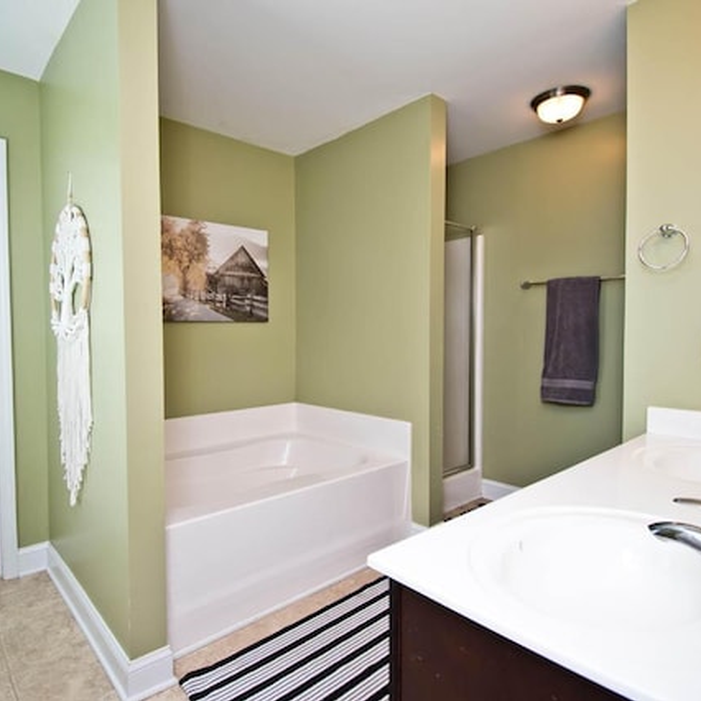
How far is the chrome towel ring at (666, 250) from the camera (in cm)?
162.6
